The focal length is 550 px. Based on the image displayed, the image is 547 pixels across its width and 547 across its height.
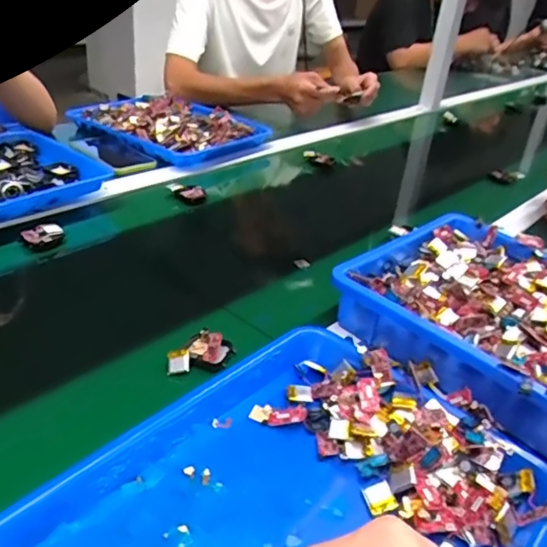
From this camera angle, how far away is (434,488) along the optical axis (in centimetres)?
38.1

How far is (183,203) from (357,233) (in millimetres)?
853

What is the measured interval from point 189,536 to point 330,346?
0.21m

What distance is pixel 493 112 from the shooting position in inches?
93.42

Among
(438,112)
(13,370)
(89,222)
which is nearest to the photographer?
(89,222)

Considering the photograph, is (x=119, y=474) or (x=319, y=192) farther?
(x=319, y=192)

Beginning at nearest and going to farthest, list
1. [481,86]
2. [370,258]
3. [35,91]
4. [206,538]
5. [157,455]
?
[206,538], [157,455], [370,258], [35,91], [481,86]

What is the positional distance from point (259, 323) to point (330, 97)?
0.52 metres

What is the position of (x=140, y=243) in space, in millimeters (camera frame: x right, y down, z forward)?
(-692, -155, 2844)

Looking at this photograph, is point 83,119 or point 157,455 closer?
point 157,455

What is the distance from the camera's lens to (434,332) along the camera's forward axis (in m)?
0.47

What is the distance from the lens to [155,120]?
953mm

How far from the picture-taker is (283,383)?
47.4 centimetres

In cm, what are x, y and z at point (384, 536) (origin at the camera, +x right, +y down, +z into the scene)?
(3.9, 9.2, 19.2)

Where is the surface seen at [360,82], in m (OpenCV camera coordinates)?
(0.181, -0.398, 1.143)

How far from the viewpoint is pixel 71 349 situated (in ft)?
8.38

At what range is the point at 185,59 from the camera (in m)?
1.16

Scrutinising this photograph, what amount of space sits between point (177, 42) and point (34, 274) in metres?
1.55

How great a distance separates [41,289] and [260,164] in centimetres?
176.6

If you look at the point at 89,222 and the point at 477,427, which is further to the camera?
the point at 89,222

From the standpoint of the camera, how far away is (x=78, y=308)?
8.456ft

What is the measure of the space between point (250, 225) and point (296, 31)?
0.50 meters

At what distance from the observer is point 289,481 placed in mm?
393
